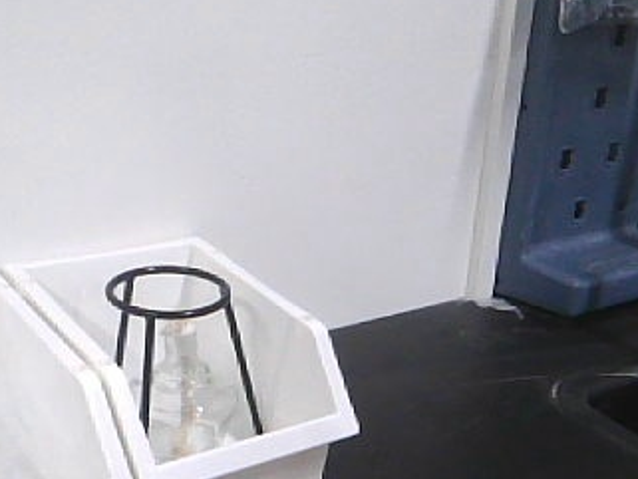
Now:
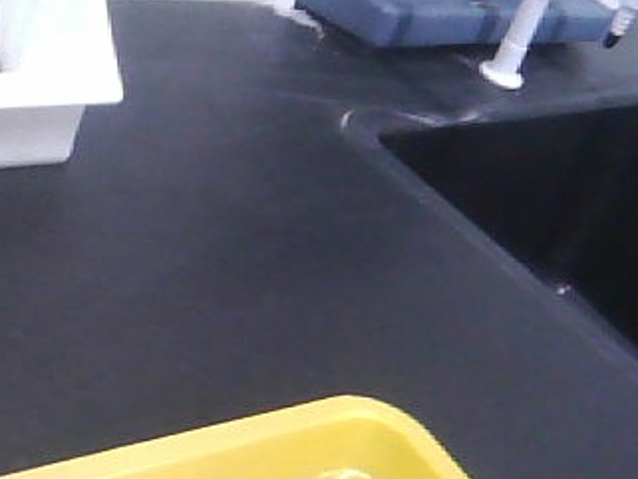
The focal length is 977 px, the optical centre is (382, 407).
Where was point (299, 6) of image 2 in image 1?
[497, 295]
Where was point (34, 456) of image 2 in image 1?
out of view
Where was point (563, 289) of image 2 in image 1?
out of view
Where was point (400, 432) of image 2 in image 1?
out of view
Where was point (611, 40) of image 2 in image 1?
out of view
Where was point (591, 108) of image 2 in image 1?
out of view
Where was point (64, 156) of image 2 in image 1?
out of view
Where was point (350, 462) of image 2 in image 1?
out of view
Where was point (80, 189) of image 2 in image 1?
out of view
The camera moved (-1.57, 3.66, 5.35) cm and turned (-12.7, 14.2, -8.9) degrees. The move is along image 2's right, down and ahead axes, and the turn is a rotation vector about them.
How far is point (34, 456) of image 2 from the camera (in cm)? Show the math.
In image 1: out of view, so can't triangulate
Depth ≈ 43.2 cm
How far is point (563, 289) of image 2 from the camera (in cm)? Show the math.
In image 1: out of view, so can't triangulate
Depth ≈ 122.5 cm
